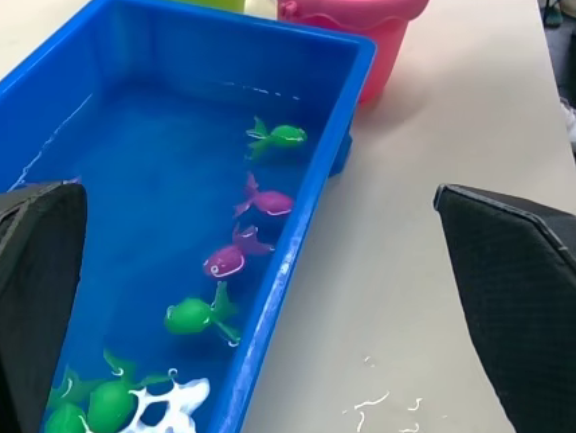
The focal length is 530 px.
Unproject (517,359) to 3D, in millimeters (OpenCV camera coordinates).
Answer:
(33, 21, 79)

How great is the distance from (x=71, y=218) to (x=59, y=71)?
27.5cm

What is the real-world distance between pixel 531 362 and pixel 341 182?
0.275 meters

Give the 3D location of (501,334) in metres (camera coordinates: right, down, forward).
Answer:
(0.032, 0.018, 0.083)

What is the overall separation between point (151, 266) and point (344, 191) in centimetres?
13.3

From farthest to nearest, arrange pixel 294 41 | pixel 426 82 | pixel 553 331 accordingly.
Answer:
pixel 426 82
pixel 294 41
pixel 553 331

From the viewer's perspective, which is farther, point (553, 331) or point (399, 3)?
point (399, 3)

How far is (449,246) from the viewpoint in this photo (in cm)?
10.1

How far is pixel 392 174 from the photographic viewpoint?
36.1 cm

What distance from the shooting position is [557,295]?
0.071m

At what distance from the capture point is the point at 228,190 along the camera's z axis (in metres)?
0.326

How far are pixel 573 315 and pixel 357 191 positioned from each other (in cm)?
27.7

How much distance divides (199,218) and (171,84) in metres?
0.136

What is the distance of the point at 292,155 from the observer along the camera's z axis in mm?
356

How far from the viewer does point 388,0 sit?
0.344 metres

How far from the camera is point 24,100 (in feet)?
0.968

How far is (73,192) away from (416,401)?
0.706 ft

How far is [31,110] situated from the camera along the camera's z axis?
0.304 m

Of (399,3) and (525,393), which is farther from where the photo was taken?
(399,3)

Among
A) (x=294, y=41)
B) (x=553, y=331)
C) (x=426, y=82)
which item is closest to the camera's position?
(x=553, y=331)

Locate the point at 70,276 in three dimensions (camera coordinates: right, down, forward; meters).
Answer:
(-0.036, 0.010, 0.084)

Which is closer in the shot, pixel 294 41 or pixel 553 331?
pixel 553 331

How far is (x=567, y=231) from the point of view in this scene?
7.6 cm
